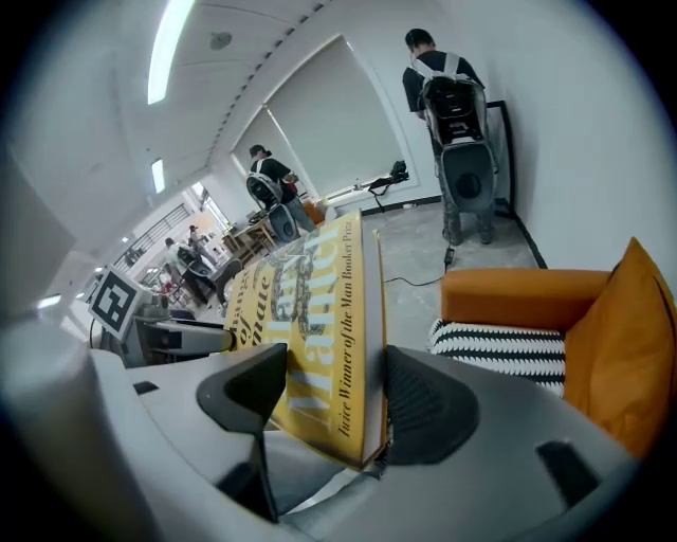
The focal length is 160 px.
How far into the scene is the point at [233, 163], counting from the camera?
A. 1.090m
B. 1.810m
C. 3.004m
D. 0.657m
C.
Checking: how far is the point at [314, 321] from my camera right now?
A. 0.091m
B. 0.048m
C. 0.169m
A.
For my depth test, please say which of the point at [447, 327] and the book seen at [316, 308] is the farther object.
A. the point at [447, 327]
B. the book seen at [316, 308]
A.
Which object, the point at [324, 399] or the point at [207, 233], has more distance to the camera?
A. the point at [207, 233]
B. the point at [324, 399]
A.
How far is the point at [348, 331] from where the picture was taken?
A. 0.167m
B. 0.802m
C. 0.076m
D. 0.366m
C.
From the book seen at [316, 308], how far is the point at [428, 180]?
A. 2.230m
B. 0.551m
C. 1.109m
A.
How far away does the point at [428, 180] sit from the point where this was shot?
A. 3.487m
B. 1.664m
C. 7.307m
B.
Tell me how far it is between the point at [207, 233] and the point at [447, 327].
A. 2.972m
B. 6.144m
B.
